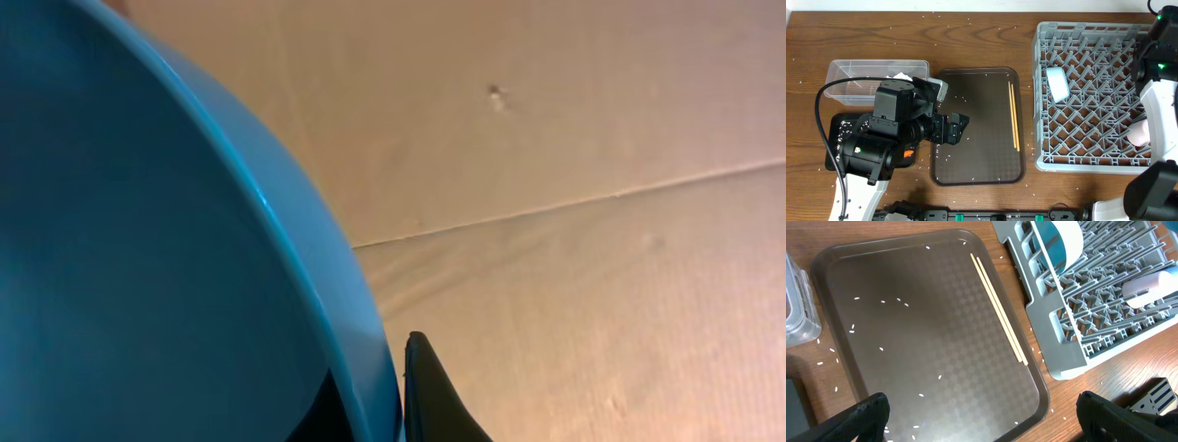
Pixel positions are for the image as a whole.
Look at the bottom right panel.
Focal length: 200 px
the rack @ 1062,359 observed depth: 36.9 centimeters
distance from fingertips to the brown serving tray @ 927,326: 27.2 centimeters
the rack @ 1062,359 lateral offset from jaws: right: 14.7 centimeters
